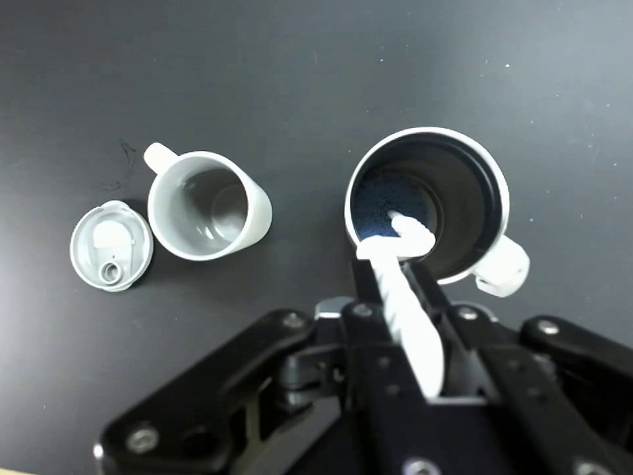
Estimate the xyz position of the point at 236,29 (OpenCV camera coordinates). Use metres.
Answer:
(-0.084, -0.217, 0.504)

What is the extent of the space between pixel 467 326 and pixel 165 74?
18.84 inches

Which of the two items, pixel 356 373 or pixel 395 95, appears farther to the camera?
pixel 395 95

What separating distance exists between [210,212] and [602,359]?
42.4 centimetres

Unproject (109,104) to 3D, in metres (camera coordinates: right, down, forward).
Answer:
(-0.224, -0.144, 0.517)

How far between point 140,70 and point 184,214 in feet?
0.622

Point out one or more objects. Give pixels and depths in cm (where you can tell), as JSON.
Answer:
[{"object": "white rod", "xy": [405, 311], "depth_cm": 13.8}, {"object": "clear lid", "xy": [113, 248]}]

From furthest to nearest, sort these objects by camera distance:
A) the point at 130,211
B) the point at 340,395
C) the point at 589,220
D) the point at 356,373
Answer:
the point at 130,211
the point at 589,220
the point at 340,395
the point at 356,373

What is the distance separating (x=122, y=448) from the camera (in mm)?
79

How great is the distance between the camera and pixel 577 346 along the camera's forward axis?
0.114 meters

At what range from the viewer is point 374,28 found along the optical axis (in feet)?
1.613

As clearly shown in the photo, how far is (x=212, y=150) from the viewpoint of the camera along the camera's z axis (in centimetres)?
50.7

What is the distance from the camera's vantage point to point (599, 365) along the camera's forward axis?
0.108m

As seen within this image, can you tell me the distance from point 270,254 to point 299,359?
15.36 inches

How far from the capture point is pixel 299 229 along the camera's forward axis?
0.499 meters

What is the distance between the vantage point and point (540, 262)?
478mm

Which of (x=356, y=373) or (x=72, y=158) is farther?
(x=72, y=158)

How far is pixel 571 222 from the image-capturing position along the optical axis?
0.476 metres
